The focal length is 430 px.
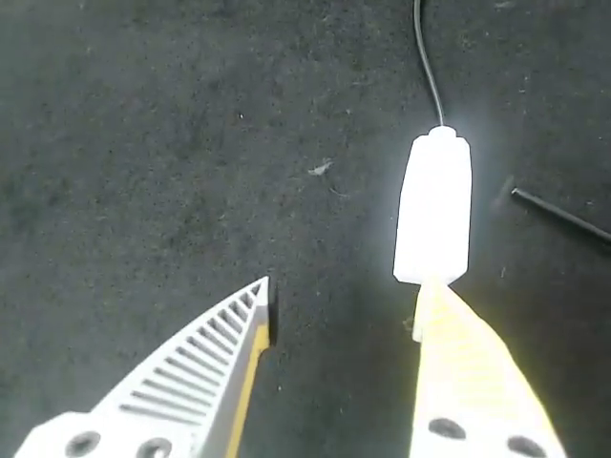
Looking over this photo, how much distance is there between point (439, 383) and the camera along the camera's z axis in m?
0.081

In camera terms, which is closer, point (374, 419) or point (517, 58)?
point (374, 419)

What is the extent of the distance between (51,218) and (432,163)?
0.495 ft

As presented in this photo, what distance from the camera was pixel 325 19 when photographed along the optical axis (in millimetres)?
188

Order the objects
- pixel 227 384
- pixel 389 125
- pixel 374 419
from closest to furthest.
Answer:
pixel 227 384 < pixel 374 419 < pixel 389 125

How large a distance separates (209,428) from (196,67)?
155mm

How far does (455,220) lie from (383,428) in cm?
7.6

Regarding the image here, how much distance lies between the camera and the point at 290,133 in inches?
7.00

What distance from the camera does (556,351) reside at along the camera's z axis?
153 millimetres

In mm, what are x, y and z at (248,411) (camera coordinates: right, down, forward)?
(-17, 67, 157)

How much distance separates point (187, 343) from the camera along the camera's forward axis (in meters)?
0.098

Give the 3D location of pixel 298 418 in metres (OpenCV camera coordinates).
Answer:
(0.001, 0.069, 0.155)

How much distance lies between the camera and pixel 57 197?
181 millimetres

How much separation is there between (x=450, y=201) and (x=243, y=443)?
0.110 metres

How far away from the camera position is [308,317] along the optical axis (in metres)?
0.162

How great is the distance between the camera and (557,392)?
5.89 inches

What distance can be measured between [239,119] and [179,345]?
0.110 metres

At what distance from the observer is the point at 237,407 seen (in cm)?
9.4

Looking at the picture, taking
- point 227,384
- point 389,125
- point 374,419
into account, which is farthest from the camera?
point 389,125

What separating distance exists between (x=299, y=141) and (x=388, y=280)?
65mm

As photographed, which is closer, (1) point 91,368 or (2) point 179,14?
(1) point 91,368

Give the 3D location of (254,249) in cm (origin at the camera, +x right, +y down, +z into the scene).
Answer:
(-1.6, 0.9, 16.9)

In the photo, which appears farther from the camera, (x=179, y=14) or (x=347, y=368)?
(x=179, y=14)
